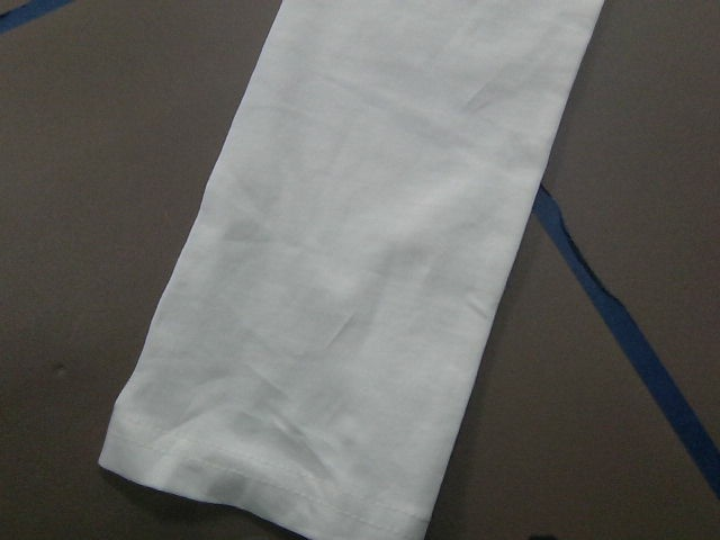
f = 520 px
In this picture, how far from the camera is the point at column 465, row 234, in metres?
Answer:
roughly 0.204 m
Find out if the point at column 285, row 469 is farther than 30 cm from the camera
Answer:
no
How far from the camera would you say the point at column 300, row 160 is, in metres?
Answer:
roughly 0.214 m
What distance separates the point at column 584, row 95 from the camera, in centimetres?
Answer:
roughly 21.8 cm
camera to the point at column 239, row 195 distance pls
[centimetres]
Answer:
roughly 21.1 cm
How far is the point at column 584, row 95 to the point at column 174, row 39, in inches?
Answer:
roughly 7.0 in
